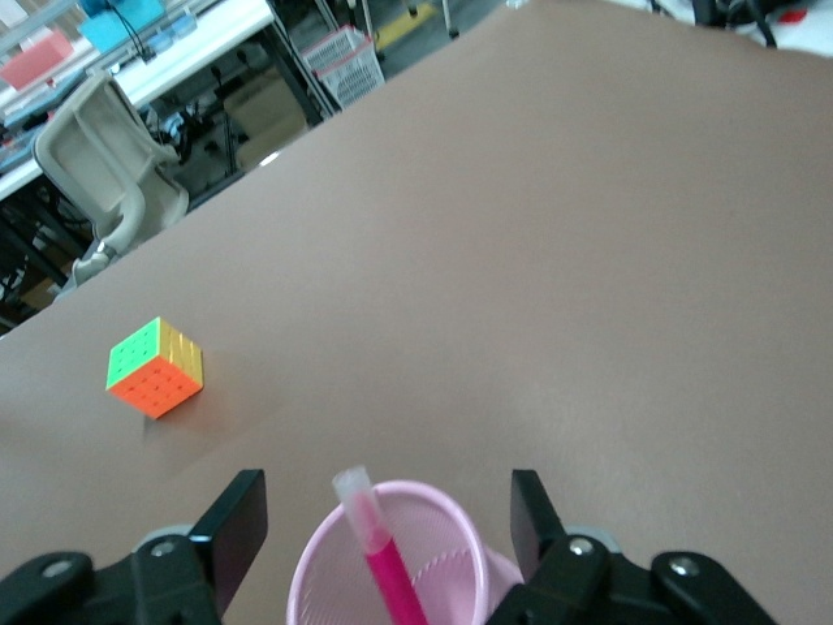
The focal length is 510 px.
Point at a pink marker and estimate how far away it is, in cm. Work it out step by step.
Position in the image: (354, 488)
Edge pixels: (365, 556), (395, 543)
Size in pixels = √((395 - 365)² + (556 - 543)²) = 33 px
Physical size ≈ 1.4 cm
Depth = focal length × physical size / size in pixels = 510 × 1.4 / 33 = 21.6 cm
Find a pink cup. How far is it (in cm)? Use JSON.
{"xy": [461, 580], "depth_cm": 27.8}
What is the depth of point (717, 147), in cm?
40.0
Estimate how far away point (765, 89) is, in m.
0.417
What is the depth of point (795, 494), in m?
0.243
